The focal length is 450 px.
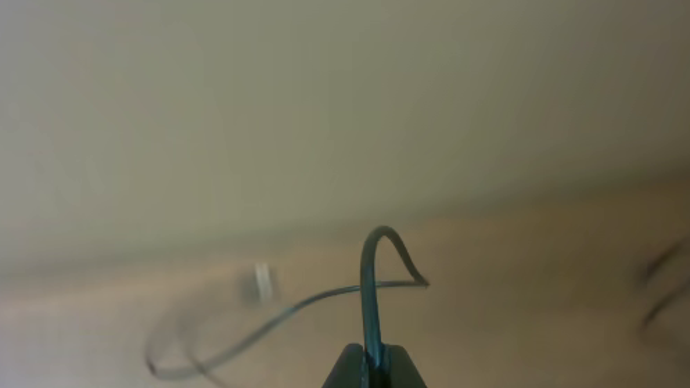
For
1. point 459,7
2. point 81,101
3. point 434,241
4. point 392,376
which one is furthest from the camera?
point 434,241

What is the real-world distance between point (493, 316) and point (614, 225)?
0.15 metres

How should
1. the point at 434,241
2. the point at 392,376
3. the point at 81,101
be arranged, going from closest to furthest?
the point at 392,376, the point at 81,101, the point at 434,241

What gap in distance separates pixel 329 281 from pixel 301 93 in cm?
15.7

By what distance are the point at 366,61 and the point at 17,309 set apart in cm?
35.4

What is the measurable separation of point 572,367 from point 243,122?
0.32m

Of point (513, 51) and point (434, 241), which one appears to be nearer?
point (513, 51)

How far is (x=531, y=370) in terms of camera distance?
1.040 feet

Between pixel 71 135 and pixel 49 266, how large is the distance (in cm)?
13.4

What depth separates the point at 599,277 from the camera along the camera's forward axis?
36.0cm

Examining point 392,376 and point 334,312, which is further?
point 334,312

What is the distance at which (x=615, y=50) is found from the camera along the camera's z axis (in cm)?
35.8

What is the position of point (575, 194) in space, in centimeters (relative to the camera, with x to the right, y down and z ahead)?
(22.4, 0.1, 41.9)

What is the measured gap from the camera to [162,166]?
396 mm

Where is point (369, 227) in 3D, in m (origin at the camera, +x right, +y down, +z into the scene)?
(0.023, 0.032, 0.416)

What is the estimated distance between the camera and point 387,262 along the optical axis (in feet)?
1.28

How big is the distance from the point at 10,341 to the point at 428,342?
332mm

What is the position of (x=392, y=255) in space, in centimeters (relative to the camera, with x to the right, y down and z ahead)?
(4.3, 5.4, 39.4)

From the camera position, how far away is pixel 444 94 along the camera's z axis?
37.4 cm

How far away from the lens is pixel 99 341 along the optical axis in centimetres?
36.5

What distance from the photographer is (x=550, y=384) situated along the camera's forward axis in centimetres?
31.0

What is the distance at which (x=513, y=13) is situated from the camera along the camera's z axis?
32.5 centimetres

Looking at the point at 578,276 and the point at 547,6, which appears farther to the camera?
the point at 578,276
